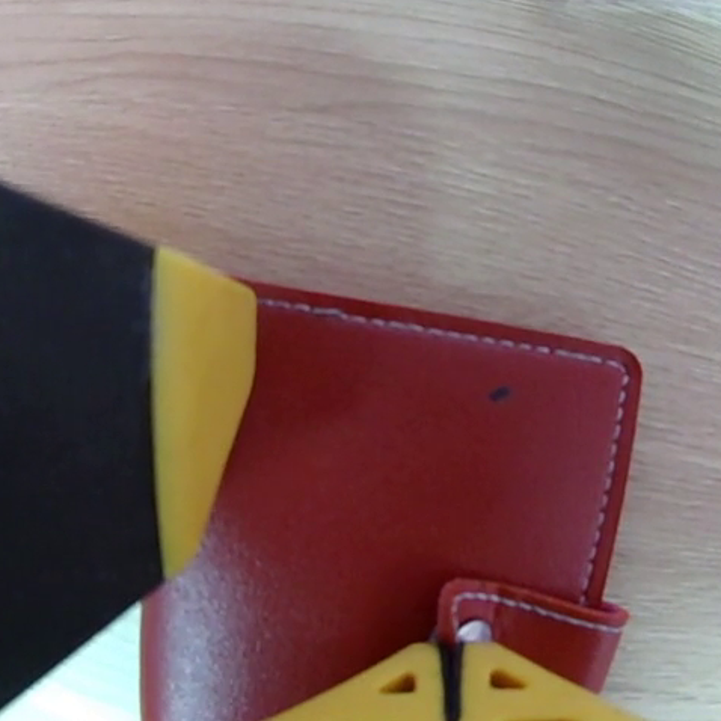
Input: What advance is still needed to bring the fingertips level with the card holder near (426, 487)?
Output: 1.9 centimetres
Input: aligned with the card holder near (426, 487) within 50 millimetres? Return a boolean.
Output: True
